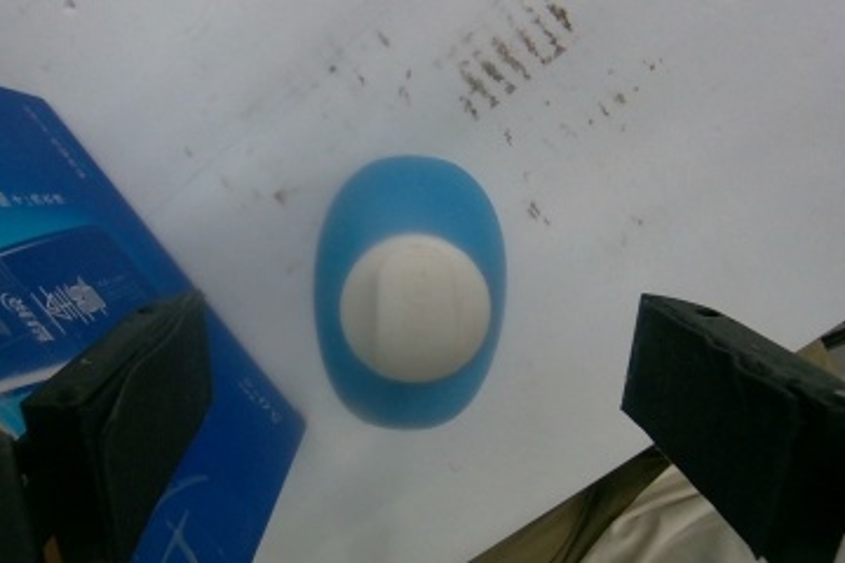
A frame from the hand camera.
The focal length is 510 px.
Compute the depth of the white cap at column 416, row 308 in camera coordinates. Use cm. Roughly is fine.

Roughly 11 centimeters.

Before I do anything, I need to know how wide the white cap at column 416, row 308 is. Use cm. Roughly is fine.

Roughly 3 centimeters.

